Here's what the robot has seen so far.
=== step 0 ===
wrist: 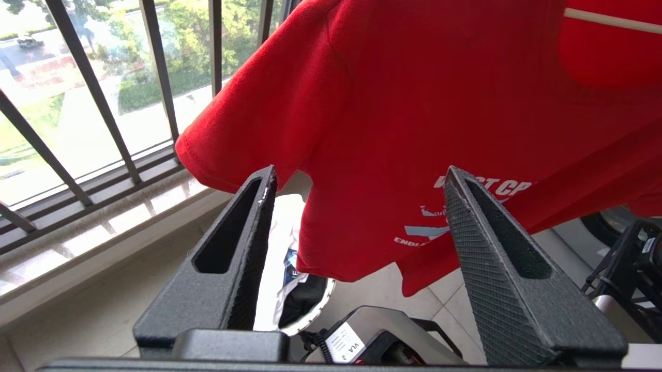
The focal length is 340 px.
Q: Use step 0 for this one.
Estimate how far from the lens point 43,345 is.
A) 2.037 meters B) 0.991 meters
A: B)
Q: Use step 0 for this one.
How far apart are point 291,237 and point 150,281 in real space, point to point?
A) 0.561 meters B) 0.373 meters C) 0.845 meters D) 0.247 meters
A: A)
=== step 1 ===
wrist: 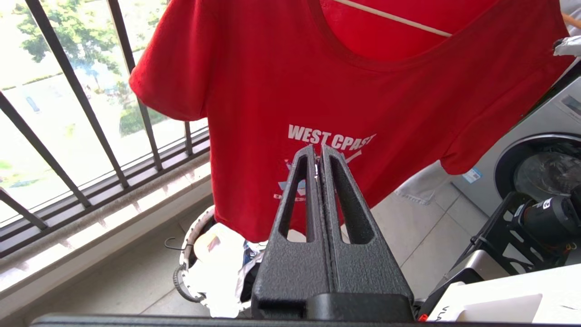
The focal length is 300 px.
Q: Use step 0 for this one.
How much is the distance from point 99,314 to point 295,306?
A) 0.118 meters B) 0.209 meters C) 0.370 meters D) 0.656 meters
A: D)
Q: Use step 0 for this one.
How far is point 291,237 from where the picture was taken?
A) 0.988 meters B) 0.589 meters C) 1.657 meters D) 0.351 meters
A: A)
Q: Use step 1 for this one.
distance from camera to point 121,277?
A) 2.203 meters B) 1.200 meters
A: B)
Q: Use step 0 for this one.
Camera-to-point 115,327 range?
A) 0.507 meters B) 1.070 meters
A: B)
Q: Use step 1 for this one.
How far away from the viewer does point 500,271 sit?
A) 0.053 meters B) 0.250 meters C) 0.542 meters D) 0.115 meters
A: C)
